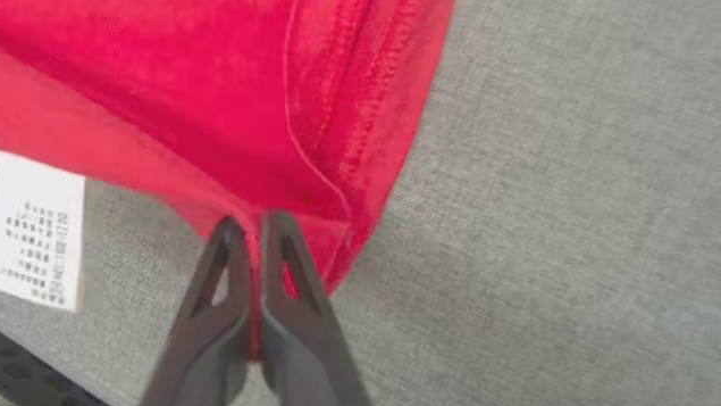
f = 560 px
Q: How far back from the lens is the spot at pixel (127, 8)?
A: roughly 14.9 centimetres
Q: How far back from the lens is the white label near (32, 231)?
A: roughly 16.7 centimetres
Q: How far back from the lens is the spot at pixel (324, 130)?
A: roughly 14.2 centimetres
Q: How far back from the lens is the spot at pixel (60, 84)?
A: roughly 14.6 centimetres
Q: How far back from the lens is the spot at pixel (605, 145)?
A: roughly 14.1 centimetres
